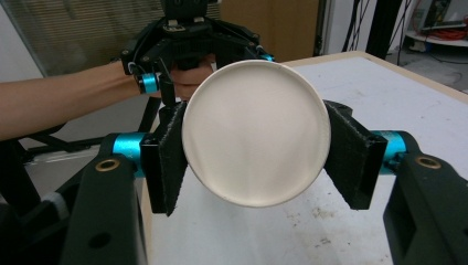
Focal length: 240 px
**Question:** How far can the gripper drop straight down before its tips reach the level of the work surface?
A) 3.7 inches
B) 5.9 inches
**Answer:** B)

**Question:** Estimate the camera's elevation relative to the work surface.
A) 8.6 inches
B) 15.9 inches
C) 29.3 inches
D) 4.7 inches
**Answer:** A)

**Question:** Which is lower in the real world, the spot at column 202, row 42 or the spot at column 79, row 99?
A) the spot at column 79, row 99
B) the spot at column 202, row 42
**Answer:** A)

